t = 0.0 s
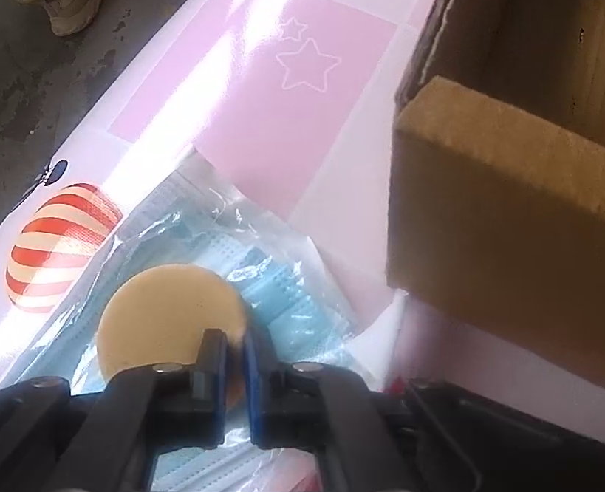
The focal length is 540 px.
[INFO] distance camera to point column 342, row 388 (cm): 9.4
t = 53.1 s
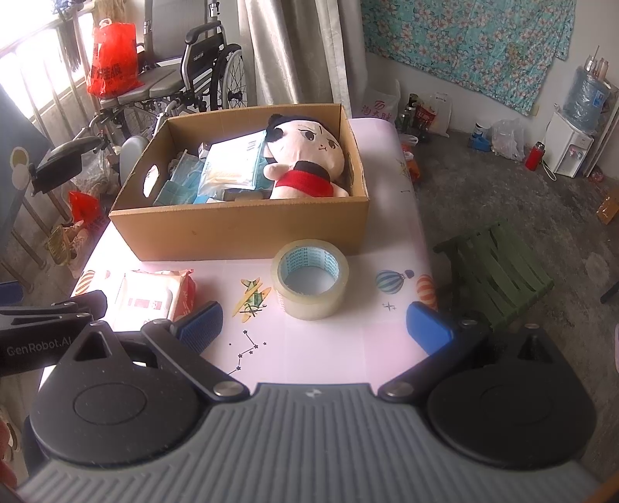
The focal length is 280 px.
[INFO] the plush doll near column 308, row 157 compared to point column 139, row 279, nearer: point column 139, row 279
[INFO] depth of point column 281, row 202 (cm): 36.7
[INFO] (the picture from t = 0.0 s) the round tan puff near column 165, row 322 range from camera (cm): 14.1
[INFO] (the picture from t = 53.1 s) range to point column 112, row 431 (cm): 3.5
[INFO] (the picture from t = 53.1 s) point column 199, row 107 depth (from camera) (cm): 105.5
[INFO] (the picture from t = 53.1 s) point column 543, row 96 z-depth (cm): 129.3
